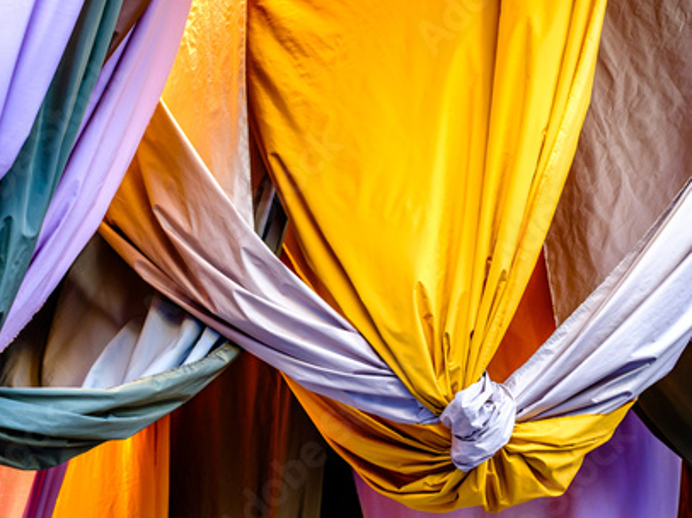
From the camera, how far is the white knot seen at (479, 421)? 2.14 metres
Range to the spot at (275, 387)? 2.55 metres
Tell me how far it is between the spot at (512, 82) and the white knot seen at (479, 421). 0.53 metres
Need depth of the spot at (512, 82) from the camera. 2.22 metres
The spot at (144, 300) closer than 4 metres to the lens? yes
